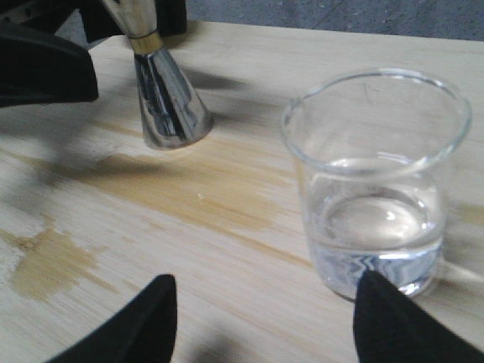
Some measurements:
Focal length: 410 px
horizontal and vertical end effector correction for the jigger at (176, 118) = 5 cm to the left, 3 cm up
fingertips to the jigger at (176, 118) along approach axis = 11 cm
